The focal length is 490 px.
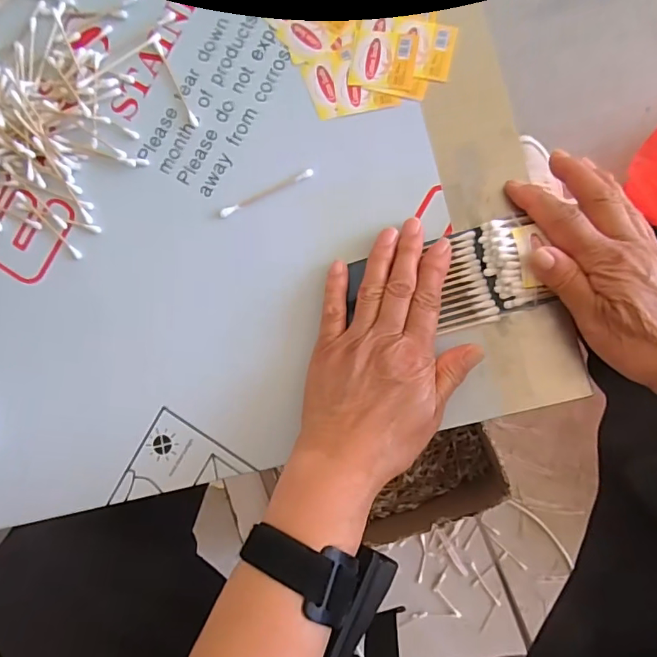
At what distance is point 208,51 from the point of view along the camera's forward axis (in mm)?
367

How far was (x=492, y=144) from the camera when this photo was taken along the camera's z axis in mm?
335

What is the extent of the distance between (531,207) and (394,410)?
0.507 ft

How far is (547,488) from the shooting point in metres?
0.725

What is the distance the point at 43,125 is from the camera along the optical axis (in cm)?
36.8

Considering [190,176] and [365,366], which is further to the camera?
[190,176]

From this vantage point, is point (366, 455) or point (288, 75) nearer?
point (366, 455)

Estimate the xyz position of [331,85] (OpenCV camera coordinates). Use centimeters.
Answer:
(0.2, -17.3, 35.1)

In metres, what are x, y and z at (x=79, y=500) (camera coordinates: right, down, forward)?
(-0.181, 0.125, 0.358)

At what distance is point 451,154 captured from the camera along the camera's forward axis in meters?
0.337

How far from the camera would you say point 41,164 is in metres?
0.373

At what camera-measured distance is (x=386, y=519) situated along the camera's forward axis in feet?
2.318

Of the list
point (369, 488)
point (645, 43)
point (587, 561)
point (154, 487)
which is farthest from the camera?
point (645, 43)

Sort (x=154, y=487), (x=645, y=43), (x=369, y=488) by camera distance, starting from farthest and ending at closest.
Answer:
(x=645, y=43) > (x=154, y=487) > (x=369, y=488)

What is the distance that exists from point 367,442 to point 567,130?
743 millimetres

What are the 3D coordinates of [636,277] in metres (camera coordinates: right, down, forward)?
(0.173, -0.029, 0.277)

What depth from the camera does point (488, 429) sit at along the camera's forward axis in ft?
2.513

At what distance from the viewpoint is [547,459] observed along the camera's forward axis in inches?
28.74

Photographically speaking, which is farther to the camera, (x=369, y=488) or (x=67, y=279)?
(x=67, y=279)

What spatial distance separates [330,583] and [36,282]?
1.011 feet

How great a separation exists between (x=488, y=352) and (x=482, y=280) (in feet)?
0.158

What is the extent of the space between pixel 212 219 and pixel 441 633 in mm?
695

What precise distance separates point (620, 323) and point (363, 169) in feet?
0.622
